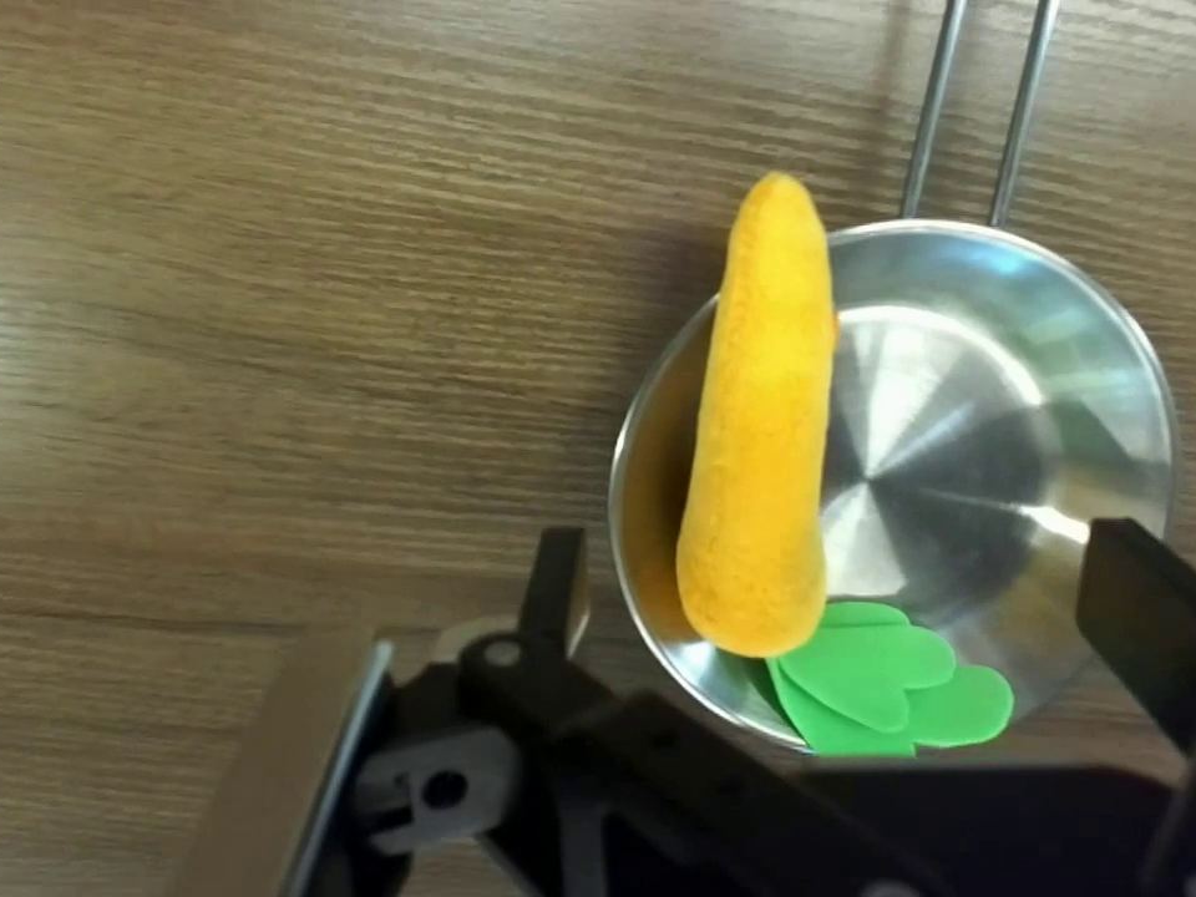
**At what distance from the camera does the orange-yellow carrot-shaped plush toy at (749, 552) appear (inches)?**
roughly 8 inches

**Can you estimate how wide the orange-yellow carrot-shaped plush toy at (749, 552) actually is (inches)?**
roughly 1 inch

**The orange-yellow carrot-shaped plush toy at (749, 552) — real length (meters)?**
roughly 0.11 meters

